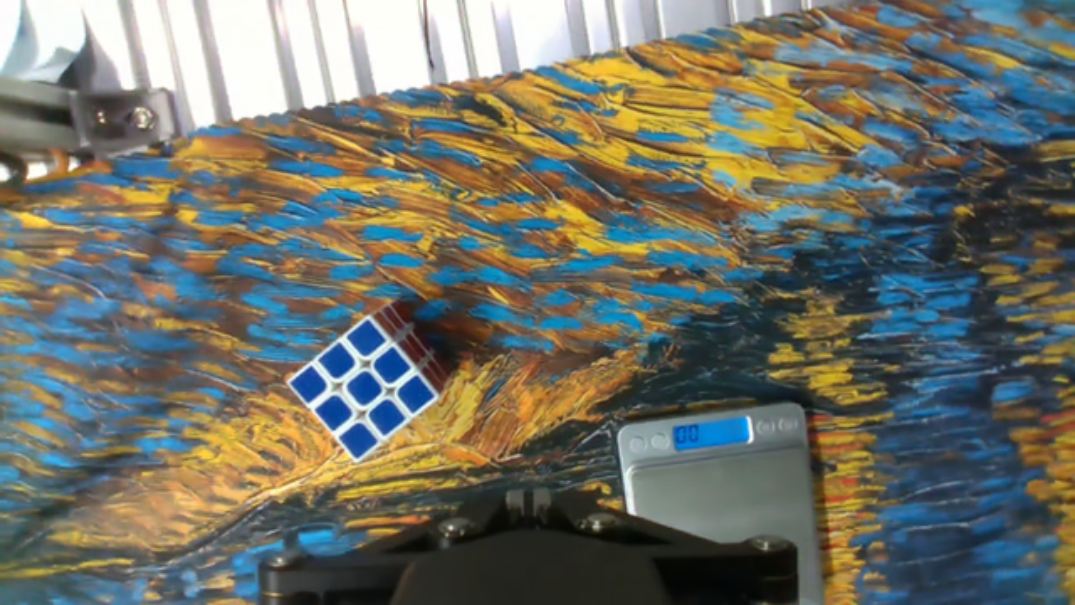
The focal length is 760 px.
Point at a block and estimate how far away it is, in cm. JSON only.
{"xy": [372, 380], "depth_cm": 37.6}
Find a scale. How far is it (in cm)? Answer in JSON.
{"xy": [718, 479], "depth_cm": 42.7}
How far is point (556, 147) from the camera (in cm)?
41.8
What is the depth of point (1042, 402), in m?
0.436
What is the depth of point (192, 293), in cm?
42.3
